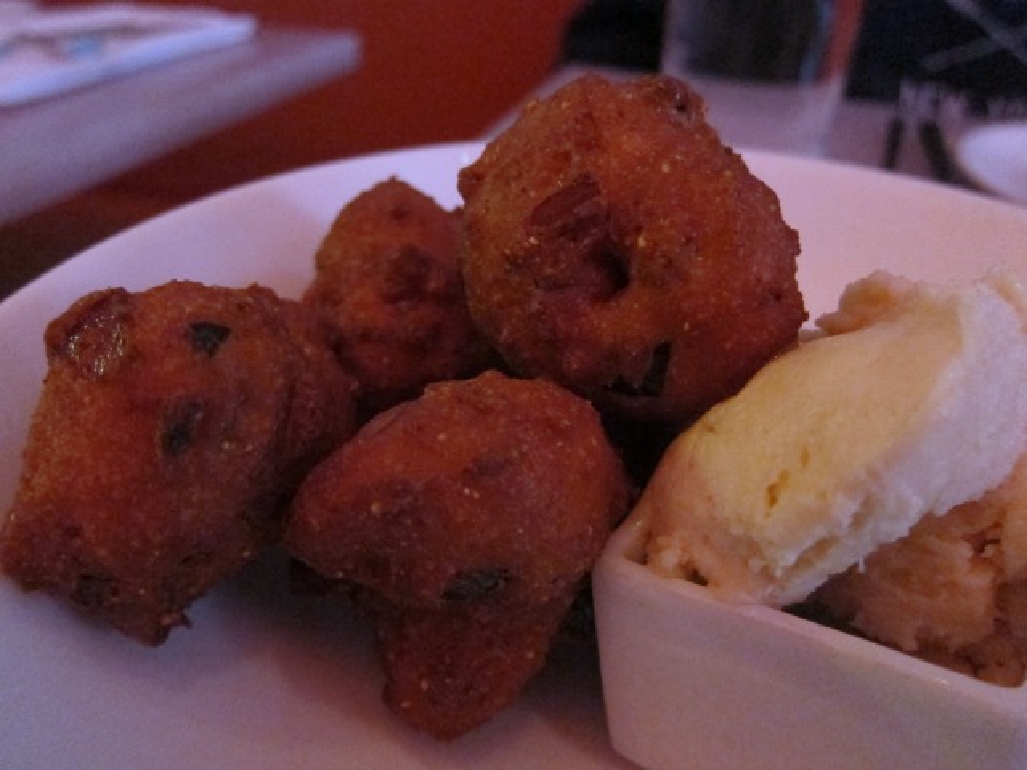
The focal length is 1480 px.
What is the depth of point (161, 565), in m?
0.19
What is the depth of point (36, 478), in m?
0.18
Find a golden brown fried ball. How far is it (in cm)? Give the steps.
Location: (464, 536)
Edge pixels: (400, 716), (522, 382)
Size in the image = sqrt((522 - 400)**2 + (716 - 382)**2) = 356 px
Physical size ~ 4.5 cm
Distance from the camera = focal length * physical size / size in the image = 1480 * 4.5 / 356 = 18.7 cm
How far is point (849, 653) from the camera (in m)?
0.18
